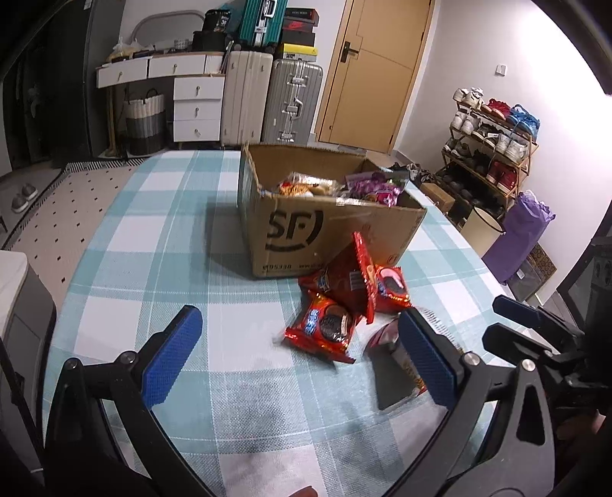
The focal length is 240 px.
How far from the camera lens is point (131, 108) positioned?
113.5 centimetres

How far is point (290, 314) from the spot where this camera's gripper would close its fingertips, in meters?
0.126

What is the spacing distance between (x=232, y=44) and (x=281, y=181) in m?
1.487

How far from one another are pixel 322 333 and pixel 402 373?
109 mm

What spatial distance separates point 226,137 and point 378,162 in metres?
1.429

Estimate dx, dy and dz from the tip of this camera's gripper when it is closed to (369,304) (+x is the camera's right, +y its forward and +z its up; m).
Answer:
(0.068, 0.080, -0.024)

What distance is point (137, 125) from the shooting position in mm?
1244

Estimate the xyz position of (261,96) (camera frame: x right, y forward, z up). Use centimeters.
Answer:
(-25.2, 136.6, 98.2)

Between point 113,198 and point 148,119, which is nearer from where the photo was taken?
point 113,198

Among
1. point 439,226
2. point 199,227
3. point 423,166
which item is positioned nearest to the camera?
point 199,227

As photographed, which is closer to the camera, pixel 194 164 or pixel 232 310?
pixel 232 310

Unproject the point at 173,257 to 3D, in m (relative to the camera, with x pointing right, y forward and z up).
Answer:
(-0.160, 0.272, -0.020)

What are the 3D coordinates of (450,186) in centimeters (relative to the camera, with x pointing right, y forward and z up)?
(113.2, 145.5, 41.0)

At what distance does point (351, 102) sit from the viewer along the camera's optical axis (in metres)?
1.981

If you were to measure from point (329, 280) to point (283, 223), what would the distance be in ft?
0.262

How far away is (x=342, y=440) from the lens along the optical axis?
0.497 ft

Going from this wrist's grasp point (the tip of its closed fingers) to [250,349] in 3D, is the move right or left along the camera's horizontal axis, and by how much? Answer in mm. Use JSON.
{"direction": "left", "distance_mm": 46}

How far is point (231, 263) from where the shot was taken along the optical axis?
0.936 ft

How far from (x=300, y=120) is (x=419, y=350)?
5.599 feet

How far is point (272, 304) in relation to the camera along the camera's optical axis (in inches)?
9.98

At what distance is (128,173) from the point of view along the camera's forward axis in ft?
3.936

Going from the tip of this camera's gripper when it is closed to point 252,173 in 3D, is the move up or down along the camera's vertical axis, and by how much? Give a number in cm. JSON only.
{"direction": "up", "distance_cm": 10.5}

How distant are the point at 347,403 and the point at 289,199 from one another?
199 mm

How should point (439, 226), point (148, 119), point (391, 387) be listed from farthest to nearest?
point (148, 119), point (439, 226), point (391, 387)

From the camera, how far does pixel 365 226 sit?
0.247 m

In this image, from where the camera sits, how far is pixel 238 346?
20.9cm

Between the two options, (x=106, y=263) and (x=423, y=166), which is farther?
(x=423, y=166)
